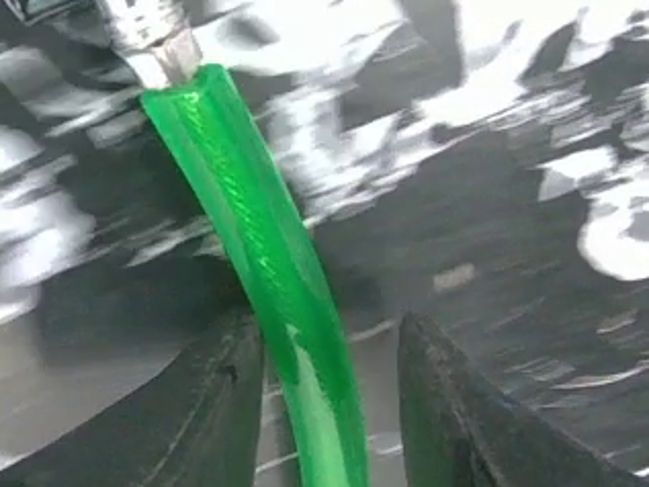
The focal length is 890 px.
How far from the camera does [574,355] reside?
174 mm

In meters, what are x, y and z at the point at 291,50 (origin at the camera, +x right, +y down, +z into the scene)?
(-0.005, -0.029, 0.133)

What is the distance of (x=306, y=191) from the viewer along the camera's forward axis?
14.3 cm

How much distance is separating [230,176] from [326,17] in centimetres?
3.0

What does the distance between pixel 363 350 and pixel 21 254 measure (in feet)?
0.199

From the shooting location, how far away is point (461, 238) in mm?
155

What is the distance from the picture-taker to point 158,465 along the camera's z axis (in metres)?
0.082

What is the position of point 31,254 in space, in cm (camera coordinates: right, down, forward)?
(-4.4, 0.2, 13.5)

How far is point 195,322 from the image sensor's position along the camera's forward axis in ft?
0.483

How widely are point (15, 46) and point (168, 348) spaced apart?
2.14 inches

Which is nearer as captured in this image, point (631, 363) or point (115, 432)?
point (115, 432)

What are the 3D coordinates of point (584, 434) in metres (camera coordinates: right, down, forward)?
(0.054, 0.040, 0.184)

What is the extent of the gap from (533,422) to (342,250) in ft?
0.198

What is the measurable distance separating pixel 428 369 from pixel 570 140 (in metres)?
0.061

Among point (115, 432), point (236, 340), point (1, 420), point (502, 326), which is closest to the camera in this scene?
point (115, 432)

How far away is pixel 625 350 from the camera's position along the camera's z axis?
17.7 centimetres

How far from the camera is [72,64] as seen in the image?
0.125 m

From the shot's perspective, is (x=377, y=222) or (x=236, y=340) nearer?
(x=236, y=340)

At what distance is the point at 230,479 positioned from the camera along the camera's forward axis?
103 millimetres

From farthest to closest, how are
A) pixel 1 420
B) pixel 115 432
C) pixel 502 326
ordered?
pixel 502 326 > pixel 1 420 > pixel 115 432

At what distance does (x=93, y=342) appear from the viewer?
144 mm

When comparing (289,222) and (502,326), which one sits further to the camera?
(502,326)

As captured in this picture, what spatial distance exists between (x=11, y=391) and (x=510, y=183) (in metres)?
0.090
